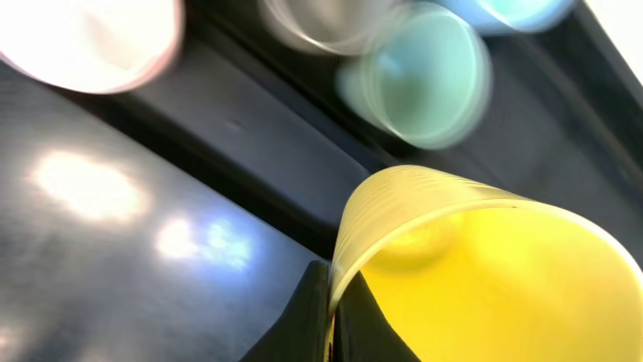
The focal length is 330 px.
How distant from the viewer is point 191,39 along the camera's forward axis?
224mm

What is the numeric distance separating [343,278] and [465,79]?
169 mm

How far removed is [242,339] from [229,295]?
0.043 metres

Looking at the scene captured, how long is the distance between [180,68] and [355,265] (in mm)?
206

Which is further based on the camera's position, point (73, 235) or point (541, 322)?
point (73, 235)

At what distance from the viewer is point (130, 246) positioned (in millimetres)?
238

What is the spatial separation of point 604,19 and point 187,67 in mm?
322

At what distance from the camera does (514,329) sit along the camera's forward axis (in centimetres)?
11.9

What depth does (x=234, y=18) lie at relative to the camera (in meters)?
0.229

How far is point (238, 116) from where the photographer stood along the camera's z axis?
0.243m

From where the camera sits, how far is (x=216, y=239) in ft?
0.841

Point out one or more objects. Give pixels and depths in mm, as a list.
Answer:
- pale pink cup (90, 40): 208 mm
- yellow cup (482, 292): 135 mm

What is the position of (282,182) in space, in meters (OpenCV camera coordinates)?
(-0.025, 0.000, 0.263)

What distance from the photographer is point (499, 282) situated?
13.1 cm

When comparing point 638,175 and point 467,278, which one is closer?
point 467,278

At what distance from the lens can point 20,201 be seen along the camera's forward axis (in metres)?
0.215

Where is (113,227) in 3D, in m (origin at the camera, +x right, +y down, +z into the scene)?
(-0.145, 0.033, 0.233)

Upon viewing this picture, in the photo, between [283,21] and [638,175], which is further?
[638,175]
